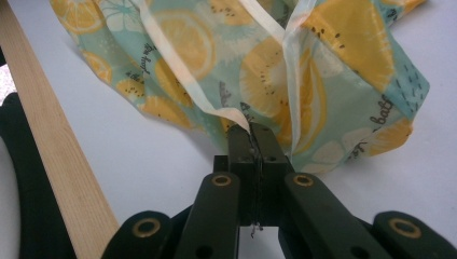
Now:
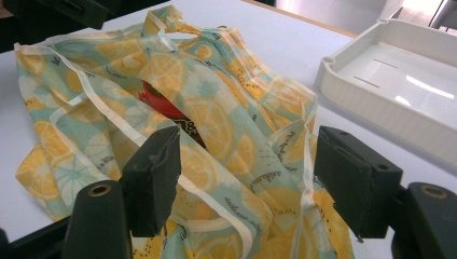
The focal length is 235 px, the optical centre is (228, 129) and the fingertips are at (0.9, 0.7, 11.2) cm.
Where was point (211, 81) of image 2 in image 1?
out of view
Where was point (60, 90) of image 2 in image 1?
out of view
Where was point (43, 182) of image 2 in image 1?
[76, 12]
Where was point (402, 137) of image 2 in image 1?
out of view
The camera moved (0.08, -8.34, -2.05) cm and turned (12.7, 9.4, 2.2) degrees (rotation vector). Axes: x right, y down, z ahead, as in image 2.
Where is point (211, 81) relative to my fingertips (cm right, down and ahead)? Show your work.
In image 1: out of view, so can't triangulate
Depth by eye ≈ 16.7 cm
Right of the camera = (x - centre x) · depth / focal length = (211 - 228) · 16.7 / 235 = -1.2 cm
Down from the camera = (y - centre y) · depth / focal length = (81 - 129) · 16.7 / 235 = -3.4 cm
Offset = (right, down, depth) - fingertips = (-1.2, -3.4, 16.7) - (0.9, 0.7, 11.2) = (-2.1, -4.1, 5.5) cm
Would the fingertips close on that exact spot? no
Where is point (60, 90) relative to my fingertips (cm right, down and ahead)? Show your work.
In image 1: out of view, so can't triangulate
Depth by eye ≈ 21.0 cm
Right of the camera = (x - centre x) · depth / focal length = (60 - 228) · 21.0 / 235 = -15.0 cm
Down from the camera = (y - centre y) · depth / focal length = (90 - 129) · 21.0 / 235 = -3.5 cm
Offset = (right, down, depth) - fingertips = (-15.0, -3.5, 21.0) - (0.9, 0.7, 11.2) = (-15.9, -4.2, 9.8) cm
Would the fingertips close on that exact spot? no
